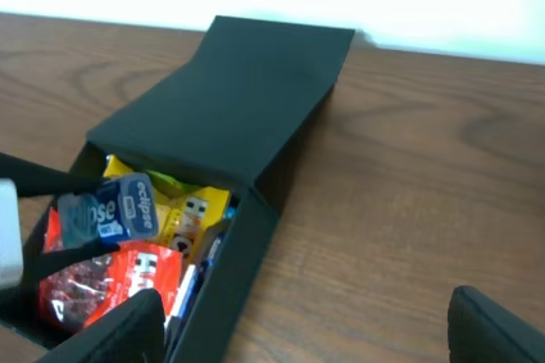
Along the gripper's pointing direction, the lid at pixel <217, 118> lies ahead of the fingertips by 337 millimetres.
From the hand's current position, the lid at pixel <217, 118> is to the left.
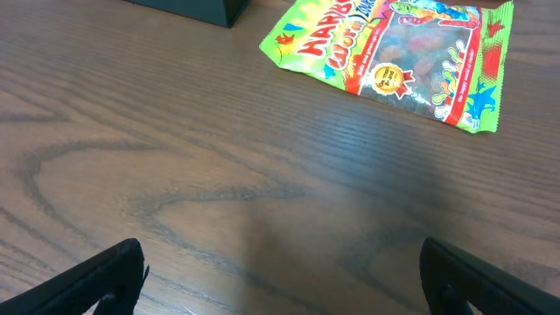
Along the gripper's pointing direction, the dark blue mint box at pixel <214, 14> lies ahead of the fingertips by 216 millimetres.
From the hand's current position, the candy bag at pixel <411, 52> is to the right.
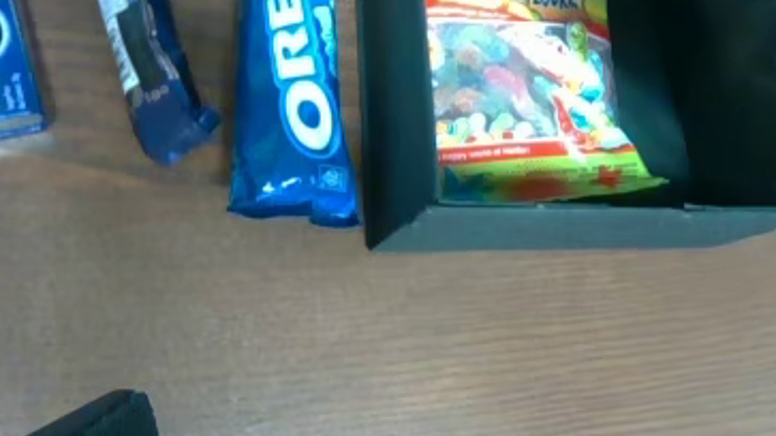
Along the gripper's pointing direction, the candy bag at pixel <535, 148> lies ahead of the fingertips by 244 millimetres.
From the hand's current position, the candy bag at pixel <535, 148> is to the right.
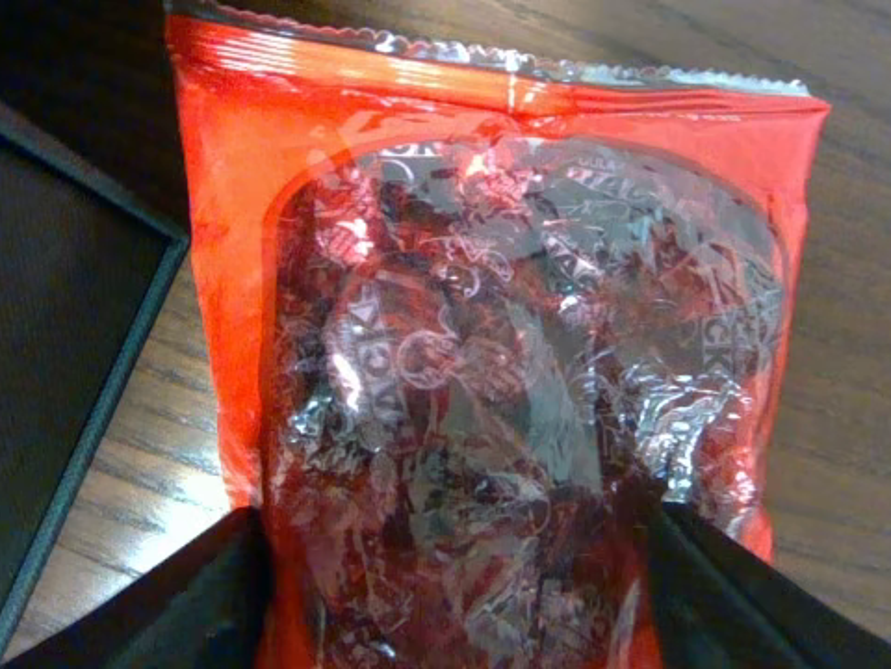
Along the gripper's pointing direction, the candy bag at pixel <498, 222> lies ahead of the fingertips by 12 millimetres.
